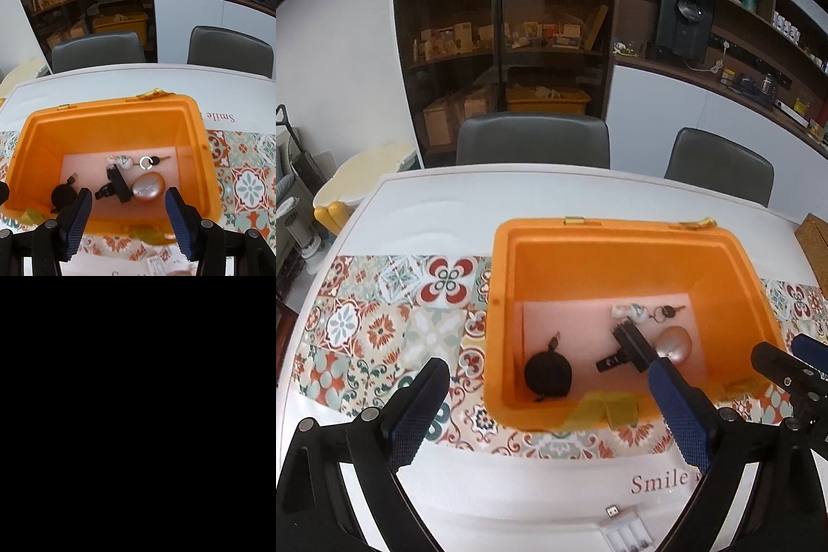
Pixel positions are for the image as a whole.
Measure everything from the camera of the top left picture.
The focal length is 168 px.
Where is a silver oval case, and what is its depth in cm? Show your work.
Pixel: (148, 186)
Edges: (133, 193), (164, 180)
Size in the image = √((164 - 133)² + (193 - 180)²) = 34 px
True size ≈ 6.0 cm
Distance = focal length · true size / size in the image = 168 · 6.0 / 34 = 29.6 cm
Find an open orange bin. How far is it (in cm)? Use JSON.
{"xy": [204, 179], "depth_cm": 17.8}
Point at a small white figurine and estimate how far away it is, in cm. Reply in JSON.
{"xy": [122, 162], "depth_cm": 31.7}
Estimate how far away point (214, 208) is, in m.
0.15
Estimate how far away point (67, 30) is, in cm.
98.4
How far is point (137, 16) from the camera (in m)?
0.89
